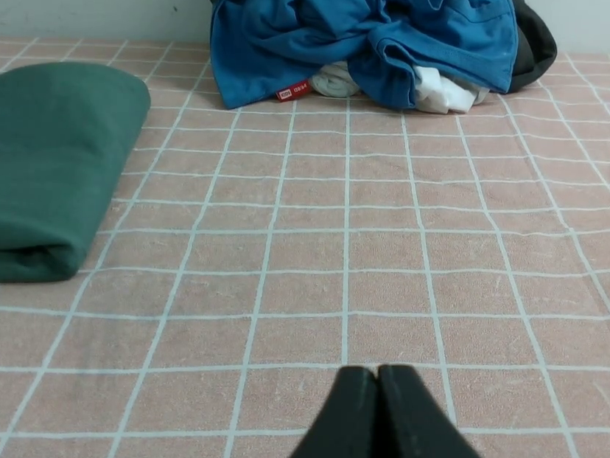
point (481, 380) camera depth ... 32 centimetres.
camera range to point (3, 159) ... 44 centimetres.
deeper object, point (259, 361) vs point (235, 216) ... Point (235, 216).
